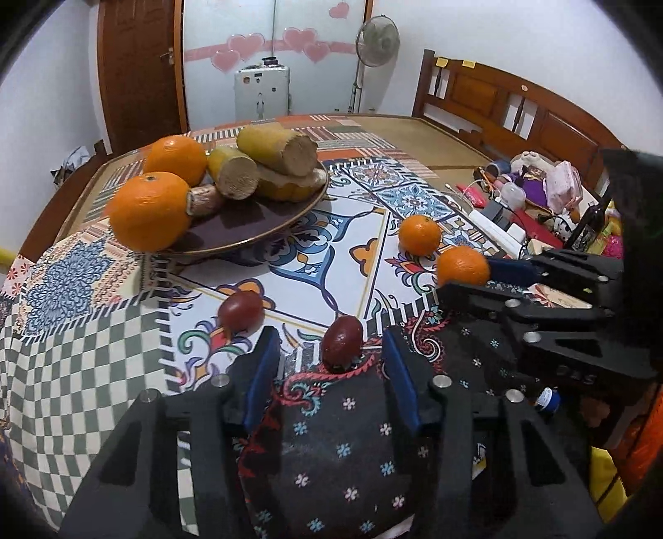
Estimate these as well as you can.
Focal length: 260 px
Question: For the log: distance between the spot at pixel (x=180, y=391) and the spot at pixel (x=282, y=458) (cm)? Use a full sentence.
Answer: A straight line from the spot at pixel (x=180, y=391) to the spot at pixel (x=282, y=458) would be 6.5 cm long.

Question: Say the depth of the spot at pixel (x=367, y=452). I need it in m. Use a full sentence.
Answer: The spot at pixel (x=367, y=452) has a depth from the camera of 0.094 m.

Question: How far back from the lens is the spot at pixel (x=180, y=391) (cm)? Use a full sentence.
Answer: Looking through the camera, the spot at pixel (x=180, y=391) is about 10.7 cm away.

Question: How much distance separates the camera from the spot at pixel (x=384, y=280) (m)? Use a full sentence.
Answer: The spot at pixel (x=384, y=280) lies at roughly 0.176 m from the camera.

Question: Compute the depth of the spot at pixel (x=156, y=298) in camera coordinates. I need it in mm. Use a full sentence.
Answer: The distance from the camera to the spot at pixel (x=156, y=298) is 149 mm.

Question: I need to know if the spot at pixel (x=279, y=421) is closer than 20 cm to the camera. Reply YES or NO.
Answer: YES

